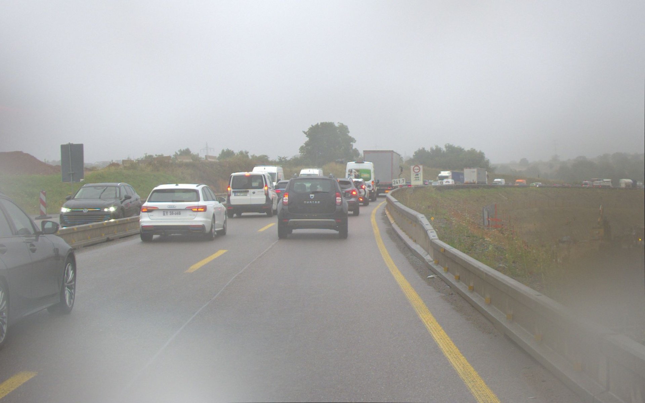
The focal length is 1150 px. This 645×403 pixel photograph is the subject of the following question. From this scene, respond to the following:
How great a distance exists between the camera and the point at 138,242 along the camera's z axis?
89.0 feet

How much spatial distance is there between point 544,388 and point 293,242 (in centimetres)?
2022

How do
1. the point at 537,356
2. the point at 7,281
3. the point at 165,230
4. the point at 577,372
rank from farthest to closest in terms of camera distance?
the point at 165,230
the point at 537,356
the point at 7,281
the point at 577,372

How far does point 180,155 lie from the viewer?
89.3 feet

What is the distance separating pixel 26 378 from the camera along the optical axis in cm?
889

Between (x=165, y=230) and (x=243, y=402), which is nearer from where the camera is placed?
(x=243, y=402)

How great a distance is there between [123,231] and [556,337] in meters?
21.7

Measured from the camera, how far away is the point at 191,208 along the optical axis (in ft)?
89.2

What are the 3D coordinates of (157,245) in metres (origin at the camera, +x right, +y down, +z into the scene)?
(-3.84, 1.12, 27.11)

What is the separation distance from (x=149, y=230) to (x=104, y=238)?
3.59ft

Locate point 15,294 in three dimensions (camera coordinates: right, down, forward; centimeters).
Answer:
(-231, 73, 871)

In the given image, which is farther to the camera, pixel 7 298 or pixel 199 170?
pixel 199 170

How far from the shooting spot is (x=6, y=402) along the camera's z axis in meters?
8.06

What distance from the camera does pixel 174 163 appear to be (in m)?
27.2

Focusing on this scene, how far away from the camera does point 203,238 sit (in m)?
27.2

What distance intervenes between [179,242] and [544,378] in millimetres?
19731

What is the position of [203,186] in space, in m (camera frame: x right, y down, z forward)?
(-2.80, -0.27, 27.58)

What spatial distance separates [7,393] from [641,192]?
4727mm

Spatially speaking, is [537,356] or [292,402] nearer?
[292,402]

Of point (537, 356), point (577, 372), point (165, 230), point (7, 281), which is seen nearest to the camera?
point (577, 372)

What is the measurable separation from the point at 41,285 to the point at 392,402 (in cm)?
288

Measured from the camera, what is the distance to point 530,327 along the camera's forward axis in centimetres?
970

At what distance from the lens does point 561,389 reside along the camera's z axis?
8.21 metres
